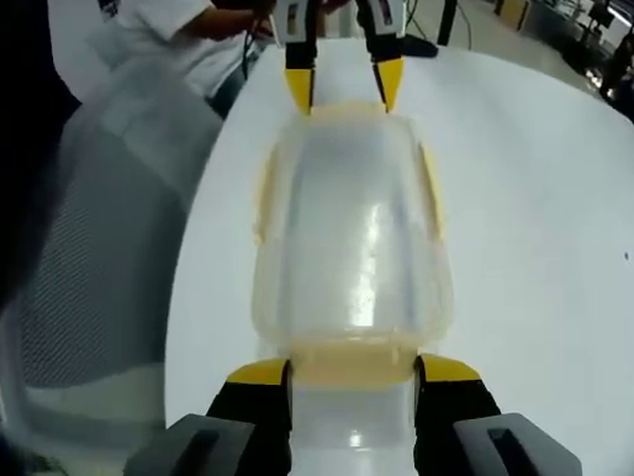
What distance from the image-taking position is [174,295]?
23.2 centimetres

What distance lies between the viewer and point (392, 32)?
0.15m

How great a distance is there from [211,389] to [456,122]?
0.42 m

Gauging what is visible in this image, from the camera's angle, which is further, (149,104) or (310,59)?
(149,104)

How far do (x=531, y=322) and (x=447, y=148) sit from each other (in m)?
0.22

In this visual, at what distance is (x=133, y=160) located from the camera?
227 mm

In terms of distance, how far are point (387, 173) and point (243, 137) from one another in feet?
0.66

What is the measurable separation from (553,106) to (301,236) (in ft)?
1.82

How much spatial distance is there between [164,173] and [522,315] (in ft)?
1.34

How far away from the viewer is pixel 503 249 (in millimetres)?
211

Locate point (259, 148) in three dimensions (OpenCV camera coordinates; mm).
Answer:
(-71, -107, 298)

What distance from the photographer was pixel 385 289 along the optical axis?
0.560 feet

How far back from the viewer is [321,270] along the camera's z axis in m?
0.18

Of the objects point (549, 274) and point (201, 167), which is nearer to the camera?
point (549, 274)

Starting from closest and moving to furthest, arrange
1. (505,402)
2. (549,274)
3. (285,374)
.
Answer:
1. (285,374)
2. (505,402)
3. (549,274)

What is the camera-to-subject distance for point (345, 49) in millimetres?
400

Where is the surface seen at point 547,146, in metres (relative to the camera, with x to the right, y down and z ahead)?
(0.344, -0.142, 0.263)

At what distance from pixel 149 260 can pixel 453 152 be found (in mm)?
366

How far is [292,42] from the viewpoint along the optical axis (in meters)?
0.16

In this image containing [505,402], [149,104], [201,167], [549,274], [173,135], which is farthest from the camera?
[201,167]

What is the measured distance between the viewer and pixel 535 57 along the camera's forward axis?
178.8 centimetres

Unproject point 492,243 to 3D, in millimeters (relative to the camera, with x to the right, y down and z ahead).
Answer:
(172, 6, 216)

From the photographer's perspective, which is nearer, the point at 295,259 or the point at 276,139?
the point at 295,259
